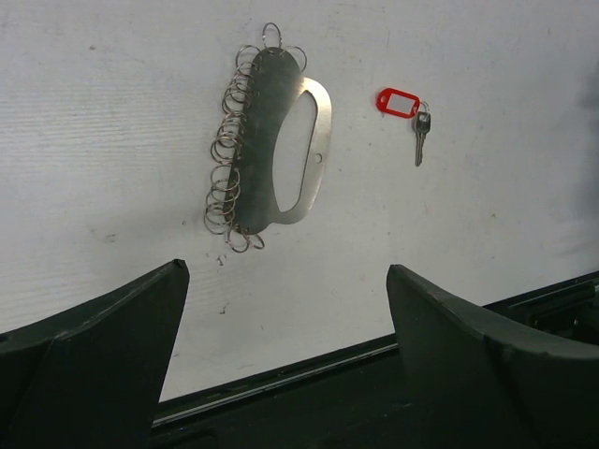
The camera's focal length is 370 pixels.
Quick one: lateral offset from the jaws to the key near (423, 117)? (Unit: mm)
It comes to 126 mm to the right.
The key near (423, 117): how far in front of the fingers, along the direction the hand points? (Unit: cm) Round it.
About 24 cm.
